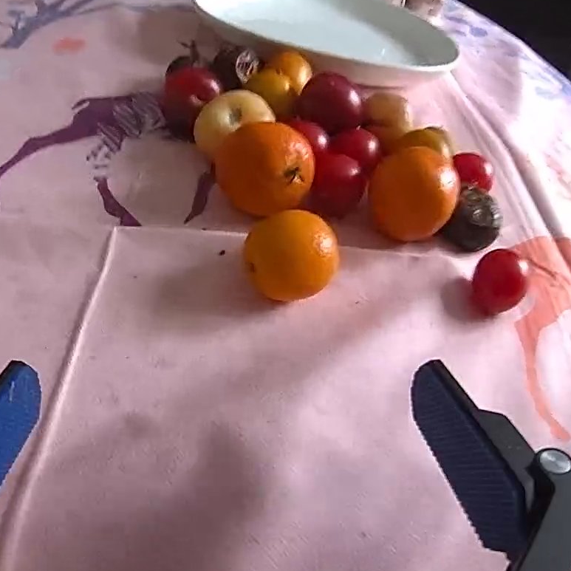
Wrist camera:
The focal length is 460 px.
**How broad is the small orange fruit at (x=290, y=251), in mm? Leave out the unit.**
37

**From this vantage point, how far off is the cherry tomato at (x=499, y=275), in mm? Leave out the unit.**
177

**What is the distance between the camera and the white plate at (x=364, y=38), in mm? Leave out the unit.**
419

